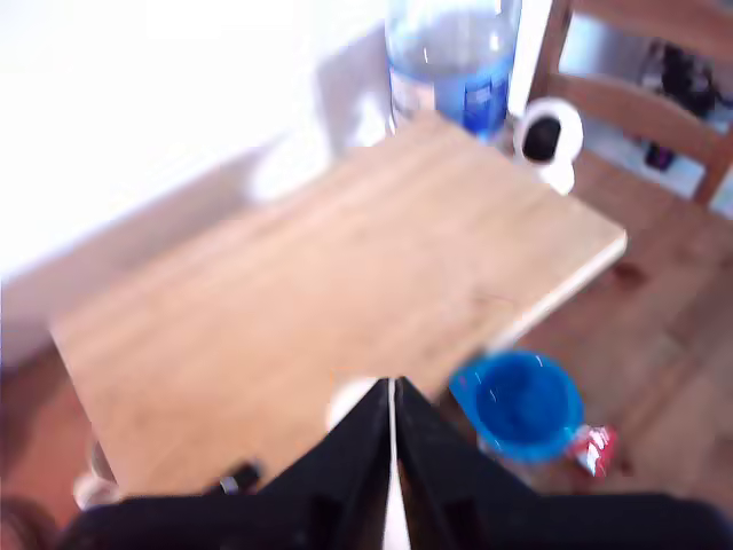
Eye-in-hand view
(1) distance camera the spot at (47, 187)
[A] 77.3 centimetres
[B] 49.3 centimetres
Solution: B
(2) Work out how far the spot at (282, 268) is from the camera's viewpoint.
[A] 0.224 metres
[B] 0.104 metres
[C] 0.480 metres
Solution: C
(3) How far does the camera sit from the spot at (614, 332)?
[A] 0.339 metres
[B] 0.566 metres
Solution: B
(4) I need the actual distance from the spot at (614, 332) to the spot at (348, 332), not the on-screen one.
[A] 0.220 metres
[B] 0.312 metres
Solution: B
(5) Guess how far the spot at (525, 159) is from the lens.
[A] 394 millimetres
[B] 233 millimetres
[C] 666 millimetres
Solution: C
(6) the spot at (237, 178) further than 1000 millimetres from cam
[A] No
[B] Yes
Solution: A
